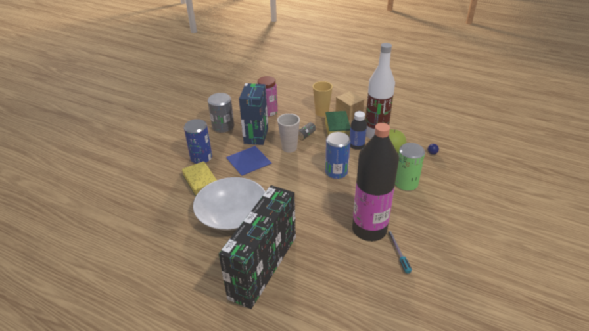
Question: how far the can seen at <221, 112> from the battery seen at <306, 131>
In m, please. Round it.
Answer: 0.3 m

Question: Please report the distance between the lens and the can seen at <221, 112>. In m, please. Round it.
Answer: 1.4 m

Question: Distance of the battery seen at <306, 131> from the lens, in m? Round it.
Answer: 1.4 m

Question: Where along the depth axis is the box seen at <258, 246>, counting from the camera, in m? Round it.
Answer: 0.9 m

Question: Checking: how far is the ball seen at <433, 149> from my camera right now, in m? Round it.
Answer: 1.4 m

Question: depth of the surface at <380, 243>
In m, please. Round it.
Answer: 1.1 m

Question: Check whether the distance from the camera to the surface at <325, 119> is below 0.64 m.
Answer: No

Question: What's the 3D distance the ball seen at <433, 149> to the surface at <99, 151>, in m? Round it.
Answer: 1.0 m

